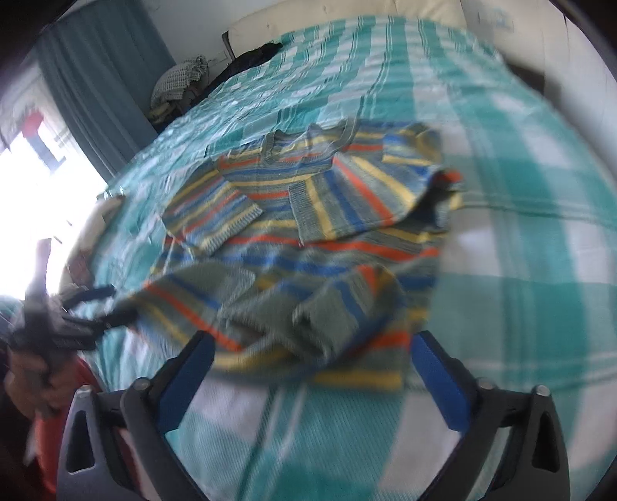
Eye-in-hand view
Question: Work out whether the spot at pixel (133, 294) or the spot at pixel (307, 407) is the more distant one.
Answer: The spot at pixel (133, 294).

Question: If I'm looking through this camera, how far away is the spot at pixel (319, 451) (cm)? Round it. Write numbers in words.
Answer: Twelve centimetres.

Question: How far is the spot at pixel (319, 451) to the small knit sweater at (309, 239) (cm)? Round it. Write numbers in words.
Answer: Eighteen centimetres.

